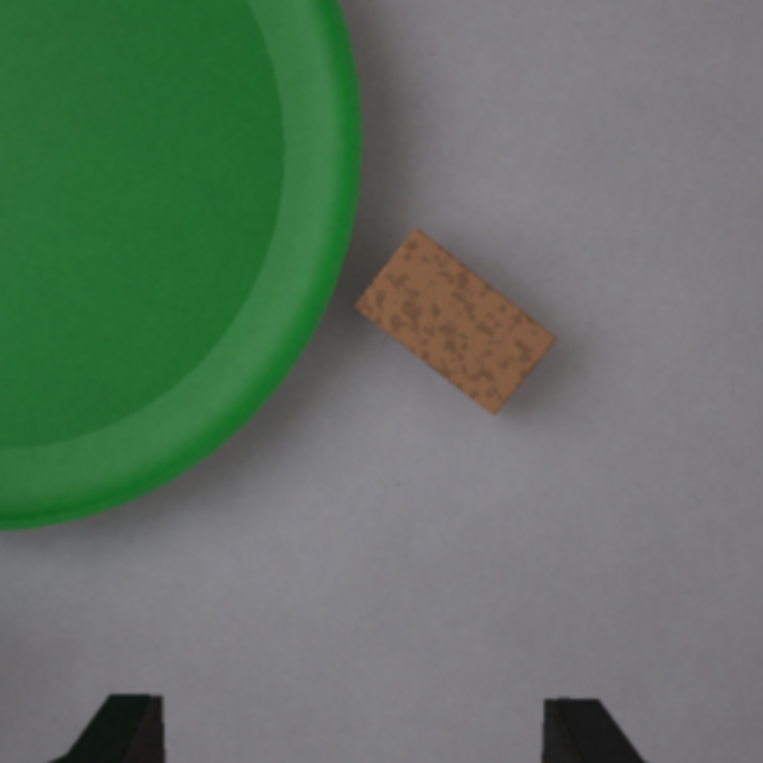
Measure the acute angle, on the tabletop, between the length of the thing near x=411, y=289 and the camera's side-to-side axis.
approximately 38 deg
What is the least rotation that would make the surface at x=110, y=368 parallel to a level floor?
approximately 0 deg
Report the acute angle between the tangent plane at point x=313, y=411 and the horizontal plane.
approximately 0 deg
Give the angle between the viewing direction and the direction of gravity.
approximately 6 deg
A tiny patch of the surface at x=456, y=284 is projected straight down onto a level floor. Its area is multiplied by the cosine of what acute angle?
approximately 0 deg
